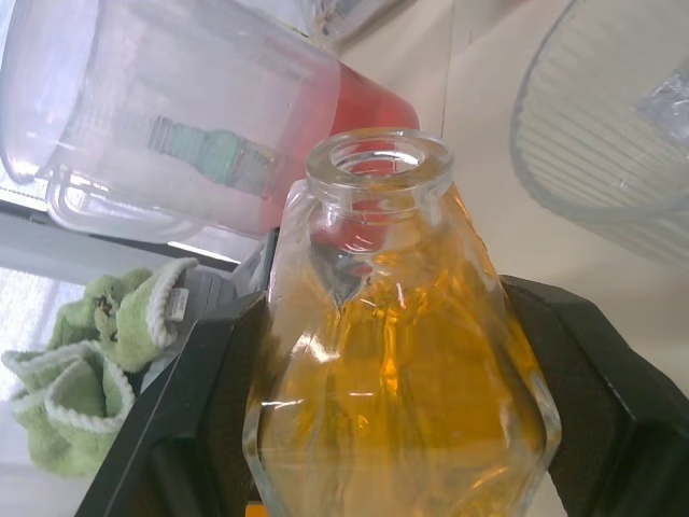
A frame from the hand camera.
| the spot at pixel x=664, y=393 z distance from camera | 57 mm |
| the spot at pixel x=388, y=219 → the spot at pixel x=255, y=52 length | 248 mm |
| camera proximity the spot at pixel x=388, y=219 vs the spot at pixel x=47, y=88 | The spot at pixel x=388, y=219 |
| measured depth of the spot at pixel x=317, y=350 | 70 mm |
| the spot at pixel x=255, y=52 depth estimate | 284 mm |
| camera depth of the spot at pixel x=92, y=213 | 342 mm |
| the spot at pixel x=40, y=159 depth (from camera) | 269 mm |
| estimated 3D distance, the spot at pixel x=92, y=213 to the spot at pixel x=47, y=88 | 127 mm |
